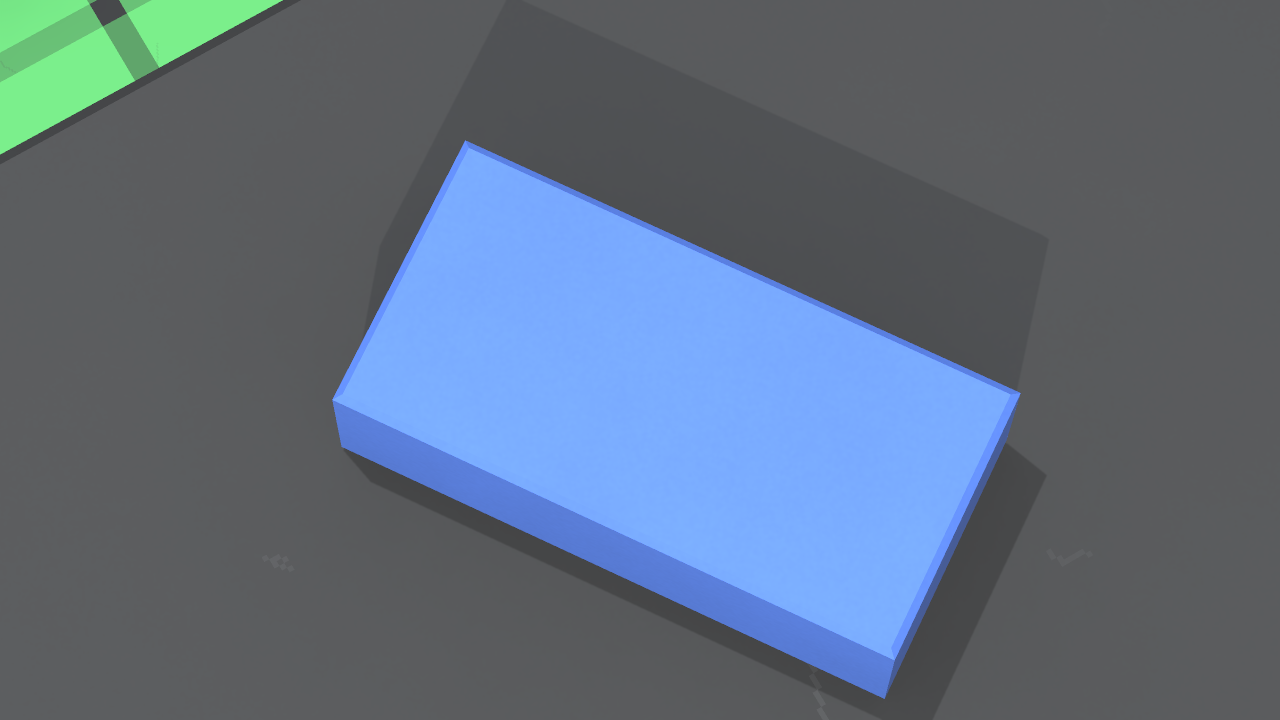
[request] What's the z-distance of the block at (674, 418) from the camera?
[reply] 24.9 in or so.
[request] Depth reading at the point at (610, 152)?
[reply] About 26.4 in.
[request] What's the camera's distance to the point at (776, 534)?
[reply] It's about 24.8 in away.
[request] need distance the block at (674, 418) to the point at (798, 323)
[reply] Roughly 0.8 in in a straight line.
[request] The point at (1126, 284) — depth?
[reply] Around 26.2 in.
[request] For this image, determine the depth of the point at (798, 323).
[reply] That's 25.1 in.
